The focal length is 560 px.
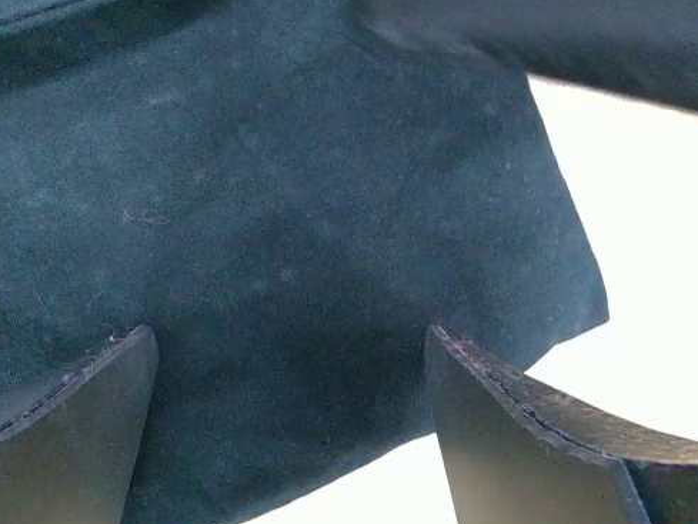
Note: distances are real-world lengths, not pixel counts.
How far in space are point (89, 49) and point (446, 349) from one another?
0.365 feet

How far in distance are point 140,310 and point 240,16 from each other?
80mm

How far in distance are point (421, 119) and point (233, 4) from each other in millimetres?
59

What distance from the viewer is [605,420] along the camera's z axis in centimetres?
8.6

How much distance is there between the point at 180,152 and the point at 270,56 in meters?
0.03

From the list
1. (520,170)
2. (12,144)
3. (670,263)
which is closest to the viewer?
(12,144)

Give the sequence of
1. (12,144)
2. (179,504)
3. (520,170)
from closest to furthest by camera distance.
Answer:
(12,144) → (179,504) → (520,170)

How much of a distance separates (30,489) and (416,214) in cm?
11.5

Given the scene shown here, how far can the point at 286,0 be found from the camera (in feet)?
0.48

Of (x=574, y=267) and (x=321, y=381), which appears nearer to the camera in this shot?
(x=321, y=381)

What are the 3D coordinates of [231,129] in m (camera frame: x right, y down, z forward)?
(-0.030, -0.034, 0.144)

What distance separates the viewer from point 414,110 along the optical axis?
159 millimetres

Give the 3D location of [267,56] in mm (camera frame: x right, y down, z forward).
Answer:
(-21, -53, 145)

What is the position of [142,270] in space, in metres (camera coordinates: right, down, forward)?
(-0.053, 0.002, 0.139)

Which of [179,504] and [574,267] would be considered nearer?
[179,504]

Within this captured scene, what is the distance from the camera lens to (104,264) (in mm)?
136

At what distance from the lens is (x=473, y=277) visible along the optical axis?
0.549 ft

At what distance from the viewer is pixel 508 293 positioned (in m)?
0.17

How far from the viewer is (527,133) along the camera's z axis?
169 mm

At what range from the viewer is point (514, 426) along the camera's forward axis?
87 millimetres

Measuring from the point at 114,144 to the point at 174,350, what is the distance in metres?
0.06

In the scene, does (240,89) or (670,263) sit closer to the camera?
(240,89)

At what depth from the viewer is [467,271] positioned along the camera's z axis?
0.17 metres
